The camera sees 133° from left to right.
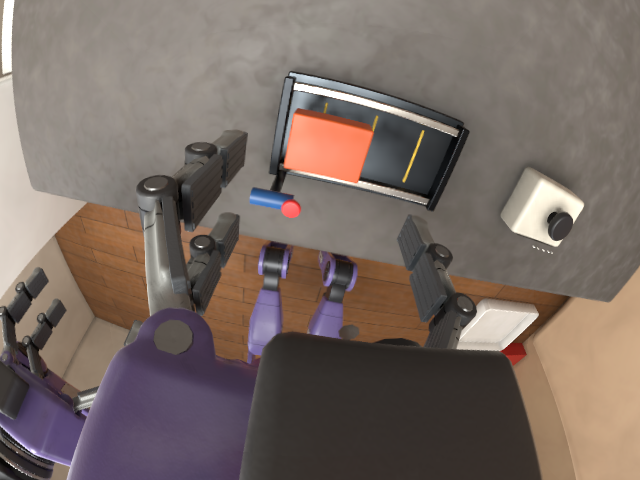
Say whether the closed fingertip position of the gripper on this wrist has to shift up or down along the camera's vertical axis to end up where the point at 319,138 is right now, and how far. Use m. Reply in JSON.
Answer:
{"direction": "up", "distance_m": 0.087}

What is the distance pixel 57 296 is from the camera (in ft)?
4.934

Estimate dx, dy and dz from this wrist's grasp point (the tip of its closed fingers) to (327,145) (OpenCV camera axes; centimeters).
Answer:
(0.5, -8.2, 10.7)

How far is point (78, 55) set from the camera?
23.1 centimetres

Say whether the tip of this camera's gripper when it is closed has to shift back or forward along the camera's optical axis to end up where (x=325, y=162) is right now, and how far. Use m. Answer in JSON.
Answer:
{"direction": "forward", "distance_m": 0.119}

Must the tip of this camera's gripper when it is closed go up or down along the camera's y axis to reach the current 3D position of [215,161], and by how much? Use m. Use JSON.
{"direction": "up", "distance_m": 0.020}

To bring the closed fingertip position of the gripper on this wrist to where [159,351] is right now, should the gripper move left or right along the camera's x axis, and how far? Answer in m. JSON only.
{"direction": "left", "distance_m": 0.030}

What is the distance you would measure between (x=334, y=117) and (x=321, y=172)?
5.9 cm

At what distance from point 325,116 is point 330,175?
0.062m

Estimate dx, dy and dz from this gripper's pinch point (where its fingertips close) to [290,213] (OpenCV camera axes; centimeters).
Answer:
(-3.2, -1.5, 12.3)

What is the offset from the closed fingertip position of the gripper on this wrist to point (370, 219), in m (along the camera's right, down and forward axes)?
(0.072, -0.019, 0.246)

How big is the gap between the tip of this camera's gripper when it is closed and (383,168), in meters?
0.213

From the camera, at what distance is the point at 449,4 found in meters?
0.210

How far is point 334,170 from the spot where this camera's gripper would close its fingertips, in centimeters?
13.8

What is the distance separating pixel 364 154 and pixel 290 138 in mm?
75

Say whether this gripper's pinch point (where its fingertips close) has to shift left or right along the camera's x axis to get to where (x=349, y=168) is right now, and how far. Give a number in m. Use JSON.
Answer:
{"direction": "right", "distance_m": 0.028}

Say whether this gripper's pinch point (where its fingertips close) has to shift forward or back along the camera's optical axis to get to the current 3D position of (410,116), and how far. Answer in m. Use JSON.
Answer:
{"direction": "forward", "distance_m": 0.125}

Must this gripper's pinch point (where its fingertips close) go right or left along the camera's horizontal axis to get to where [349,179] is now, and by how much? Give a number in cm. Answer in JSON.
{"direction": "right", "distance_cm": 2.9}

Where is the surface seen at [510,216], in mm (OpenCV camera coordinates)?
(288, -36, 348)

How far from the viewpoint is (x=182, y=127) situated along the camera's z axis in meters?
0.319
